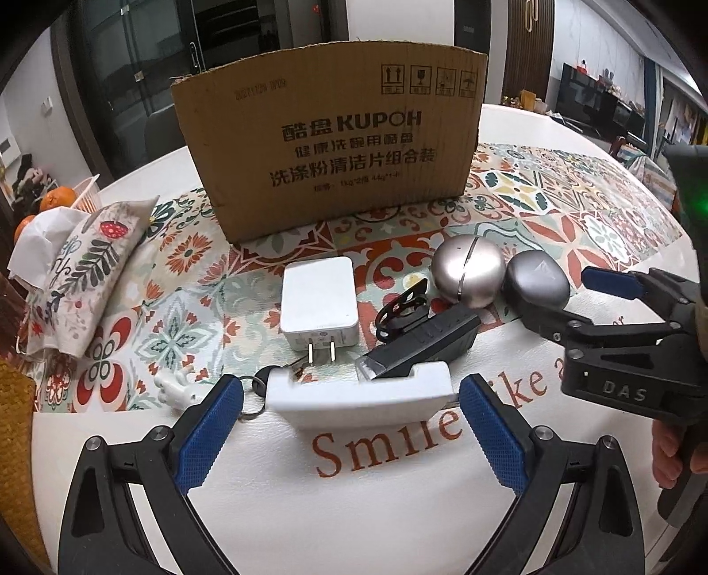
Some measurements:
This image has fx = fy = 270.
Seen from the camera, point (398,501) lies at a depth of 10.7 cm.
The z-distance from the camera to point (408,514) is 10.2 cm.
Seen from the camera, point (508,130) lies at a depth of 40.4 cm.
